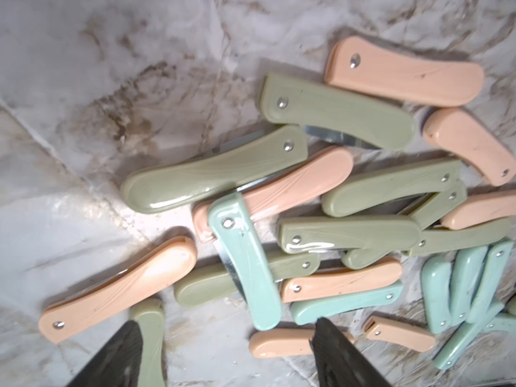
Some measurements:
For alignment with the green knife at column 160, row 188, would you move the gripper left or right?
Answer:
left
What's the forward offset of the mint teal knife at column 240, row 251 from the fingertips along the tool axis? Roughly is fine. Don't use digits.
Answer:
forty-six millimetres
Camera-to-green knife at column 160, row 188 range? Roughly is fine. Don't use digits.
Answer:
one hundred twenty-one millimetres
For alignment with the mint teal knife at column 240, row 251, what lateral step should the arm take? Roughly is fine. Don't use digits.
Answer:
seven millimetres to the right
